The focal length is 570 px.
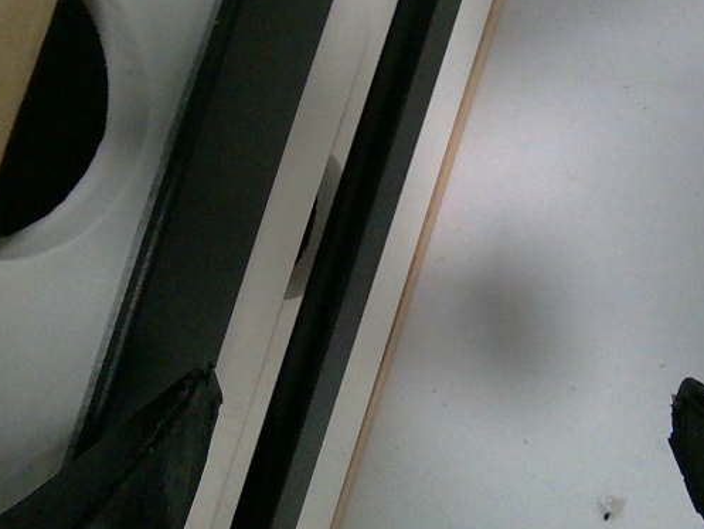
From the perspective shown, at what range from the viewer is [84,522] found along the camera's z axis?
68mm

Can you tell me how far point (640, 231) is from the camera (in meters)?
0.228

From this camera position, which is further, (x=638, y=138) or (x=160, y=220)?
(x=638, y=138)

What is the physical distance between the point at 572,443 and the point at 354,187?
0.548ft

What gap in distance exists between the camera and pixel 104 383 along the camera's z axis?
0.096m

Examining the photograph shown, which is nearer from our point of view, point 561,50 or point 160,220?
point 160,220

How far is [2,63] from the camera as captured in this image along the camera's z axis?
0.219 feet

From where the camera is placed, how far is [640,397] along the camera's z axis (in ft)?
0.729

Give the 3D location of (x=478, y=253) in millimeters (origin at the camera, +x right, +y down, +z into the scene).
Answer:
(57, -5, 253)

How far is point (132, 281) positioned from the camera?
9.5cm

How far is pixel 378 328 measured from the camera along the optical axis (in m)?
0.244

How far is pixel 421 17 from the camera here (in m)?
0.122

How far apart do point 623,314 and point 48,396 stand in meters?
0.211

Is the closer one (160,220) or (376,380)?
(160,220)

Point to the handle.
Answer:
[308,231]

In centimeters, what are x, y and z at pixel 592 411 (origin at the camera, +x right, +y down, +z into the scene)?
(9.9, 6.1, 22.8)

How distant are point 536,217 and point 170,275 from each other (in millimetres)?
186

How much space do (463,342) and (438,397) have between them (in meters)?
0.027

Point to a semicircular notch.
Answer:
(31, 118)
